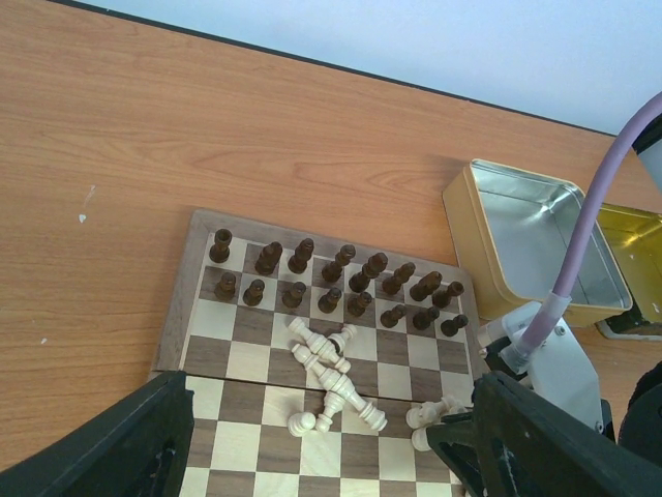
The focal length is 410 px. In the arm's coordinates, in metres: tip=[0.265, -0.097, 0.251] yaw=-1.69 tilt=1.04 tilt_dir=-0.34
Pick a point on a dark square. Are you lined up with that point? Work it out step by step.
Dark square: at (208, 354)
Going straight down, the gripper lands at: (216, 471)
Offset right in the image ≈ -0.020 m
Offset up in the image ≈ 0.074 m
Image right, in the arm's axes = (cos(yaw), sin(yaw)) = (cos(-1.69), sin(-1.69)) = (-0.119, -0.993)
Image up, in the arm's axes = (-sin(yaw), cos(yaw)) = (0.993, -0.119)
Move = offset right · image right + offset up · image up = -0.020 · (-0.119, -0.993) + 0.074 · (0.993, -0.119) = (0.076, 0.011) m
Goal = tip + move = (0.265, -0.097) + (0.076, 0.011) = (0.341, -0.086) m
Length of the move = √(0.076² + 0.011²) = 0.077 m
Lined up (within 0.02 m)? 0.077 ≥ 0.02, so no
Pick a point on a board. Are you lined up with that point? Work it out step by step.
Board: at (231, 346)
Going straight down, the gripper lands at: (216, 471)
Offset right in the image ≈ -0.005 m (measured in the arm's xy plane; from this camera angle, the point appears right of the landing spot)
Offset up in the image ≈ 0.083 m
Image right, in the arm's axes = (cos(yaw), sin(yaw)) = (cos(-1.69), sin(-1.69)) = (-0.119, -0.993)
Image up, in the arm's axes = (-sin(yaw), cos(yaw)) = (0.993, -0.119)
Move = offset right · image right + offset up · image up = -0.005 · (-0.119, -0.993) + 0.083 · (0.993, -0.119) = (0.083, -0.005) m
Goal = tip + move = (0.265, -0.097) + (0.083, -0.005) = (0.348, -0.102) m
Length of the move = √(0.083² + (-0.005)²) = 0.083 m
Lined up (within 0.02 m)? 0.083 ≥ 0.02, so no
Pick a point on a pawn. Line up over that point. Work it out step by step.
Pawn: at (421, 321)
Going straight down, the gripper lands at: (216, 471)
Offset right in the image ≈ 0.160 m
Offset up in the image ≈ 0.122 m
Image right, in the arm's axes = (cos(yaw), sin(yaw)) = (cos(-1.69), sin(-1.69)) = (-0.119, -0.993)
Image up, in the arm's axes = (-sin(yaw), cos(yaw)) = (0.993, -0.119)
Move = offset right · image right + offset up · image up = 0.160 · (-0.119, -0.993) + 0.122 · (0.993, -0.119) = (0.102, -0.173) m
Goal = tip + move = (0.265, -0.097) + (0.102, -0.173) = (0.367, -0.270) m
Length of the move = √(0.102² + (-0.173)²) = 0.201 m
Lined up before moving (within 0.02 m)? 0.201 ≥ 0.02, so no
